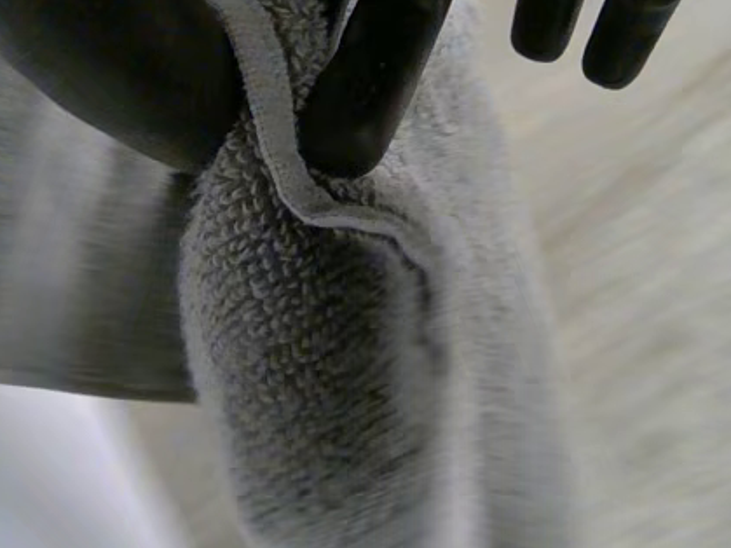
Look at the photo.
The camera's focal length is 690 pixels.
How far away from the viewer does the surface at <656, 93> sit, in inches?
25.3 inches
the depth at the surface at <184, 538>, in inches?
25.9 inches
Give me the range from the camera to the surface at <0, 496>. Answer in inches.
20.0 inches
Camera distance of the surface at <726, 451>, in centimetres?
54.0 centimetres
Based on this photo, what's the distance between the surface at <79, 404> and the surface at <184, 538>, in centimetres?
17.4 centimetres
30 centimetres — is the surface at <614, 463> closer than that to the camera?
no
